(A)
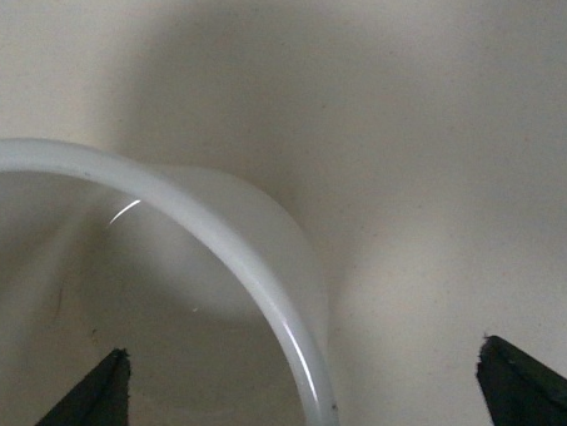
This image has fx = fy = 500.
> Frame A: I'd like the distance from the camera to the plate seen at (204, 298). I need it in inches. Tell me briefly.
It's about 6.2 inches away.
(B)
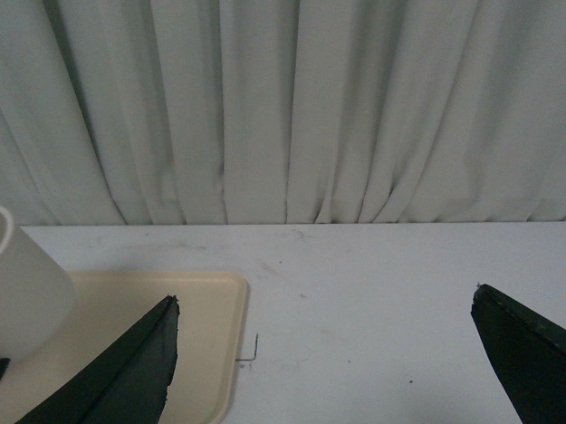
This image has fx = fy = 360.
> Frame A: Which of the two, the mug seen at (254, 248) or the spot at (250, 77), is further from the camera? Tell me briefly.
It's the spot at (250, 77).
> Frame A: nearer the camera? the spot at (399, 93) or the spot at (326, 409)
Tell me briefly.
The spot at (326, 409), I think.
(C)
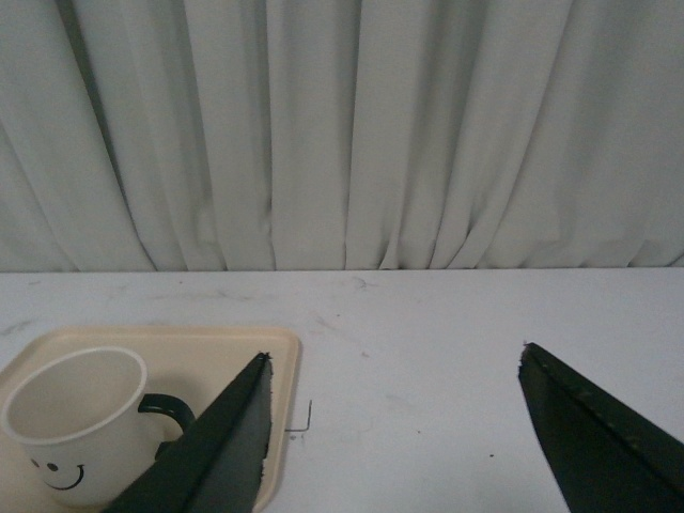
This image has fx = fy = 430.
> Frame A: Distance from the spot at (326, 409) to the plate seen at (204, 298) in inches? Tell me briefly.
roughly 3.4 inches
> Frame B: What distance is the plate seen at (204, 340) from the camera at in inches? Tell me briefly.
That's 16.2 inches.
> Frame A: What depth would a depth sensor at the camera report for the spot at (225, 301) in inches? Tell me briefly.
That's 6.1 inches.
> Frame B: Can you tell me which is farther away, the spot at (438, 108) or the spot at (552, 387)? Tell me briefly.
The spot at (438, 108) is the farther one.
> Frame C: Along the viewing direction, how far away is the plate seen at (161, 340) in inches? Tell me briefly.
Maybe 19.8 inches.
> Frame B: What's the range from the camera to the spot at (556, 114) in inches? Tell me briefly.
Its depth is about 19.9 inches.
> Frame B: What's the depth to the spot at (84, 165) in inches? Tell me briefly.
Around 21.8 inches.
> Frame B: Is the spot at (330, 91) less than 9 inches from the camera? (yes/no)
no
